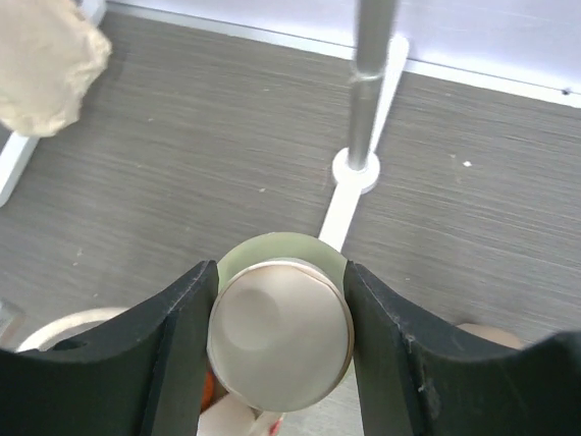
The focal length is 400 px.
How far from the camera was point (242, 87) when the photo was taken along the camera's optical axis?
56.6 cm

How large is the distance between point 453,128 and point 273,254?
434 mm

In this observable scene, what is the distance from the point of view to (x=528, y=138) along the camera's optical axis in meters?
0.49

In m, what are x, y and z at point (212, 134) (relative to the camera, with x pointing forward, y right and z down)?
(0.558, -0.109, -0.116)

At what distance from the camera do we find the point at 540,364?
0.131 ft

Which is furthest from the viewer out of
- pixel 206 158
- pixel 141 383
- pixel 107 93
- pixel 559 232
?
pixel 107 93

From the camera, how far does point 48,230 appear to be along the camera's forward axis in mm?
566

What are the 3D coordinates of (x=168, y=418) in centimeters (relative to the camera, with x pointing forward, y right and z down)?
(9.0, -2.8, 4.6)

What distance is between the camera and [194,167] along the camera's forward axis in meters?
0.55

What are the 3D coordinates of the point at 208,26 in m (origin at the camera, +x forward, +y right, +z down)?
(0.594, -0.122, -0.285)

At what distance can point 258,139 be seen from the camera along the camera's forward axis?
0.55 m

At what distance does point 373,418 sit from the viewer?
0.10m

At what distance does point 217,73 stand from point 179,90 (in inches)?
2.36

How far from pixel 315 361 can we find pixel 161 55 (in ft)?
1.94

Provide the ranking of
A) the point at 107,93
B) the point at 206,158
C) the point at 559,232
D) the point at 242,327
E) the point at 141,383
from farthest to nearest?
the point at 107,93 > the point at 206,158 > the point at 559,232 > the point at 242,327 > the point at 141,383

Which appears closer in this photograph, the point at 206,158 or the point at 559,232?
the point at 559,232

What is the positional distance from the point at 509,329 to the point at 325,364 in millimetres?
418

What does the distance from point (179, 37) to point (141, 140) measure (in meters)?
0.17

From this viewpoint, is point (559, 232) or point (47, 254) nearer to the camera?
point (559, 232)

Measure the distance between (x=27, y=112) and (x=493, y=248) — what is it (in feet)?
1.87

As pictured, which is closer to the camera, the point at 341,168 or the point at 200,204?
the point at 341,168

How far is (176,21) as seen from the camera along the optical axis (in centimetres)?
60.4

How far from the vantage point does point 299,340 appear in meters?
0.12
